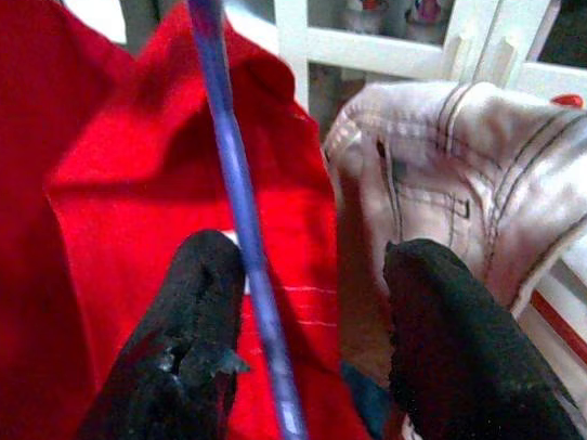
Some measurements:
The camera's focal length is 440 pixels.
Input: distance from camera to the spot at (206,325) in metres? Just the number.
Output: 0.070
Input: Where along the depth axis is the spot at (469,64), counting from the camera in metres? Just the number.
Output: 0.666
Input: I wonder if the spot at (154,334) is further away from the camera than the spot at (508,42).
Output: No.
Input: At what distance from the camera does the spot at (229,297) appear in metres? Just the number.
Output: 0.082
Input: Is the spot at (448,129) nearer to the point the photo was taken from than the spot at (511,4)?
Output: Yes.
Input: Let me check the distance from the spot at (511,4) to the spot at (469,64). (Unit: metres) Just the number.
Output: 0.099
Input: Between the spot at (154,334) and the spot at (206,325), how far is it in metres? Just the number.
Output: 0.008
